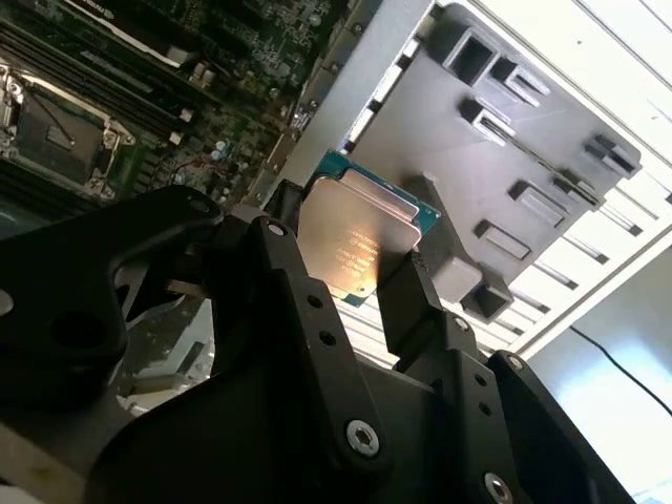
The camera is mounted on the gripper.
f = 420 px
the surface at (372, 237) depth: 14 centimeters
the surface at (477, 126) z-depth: 32 centimeters
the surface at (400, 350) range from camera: 13 centimeters
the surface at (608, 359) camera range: 52 centimeters
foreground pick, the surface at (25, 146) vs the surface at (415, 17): the surface at (415, 17)
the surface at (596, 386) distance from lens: 55 centimeters
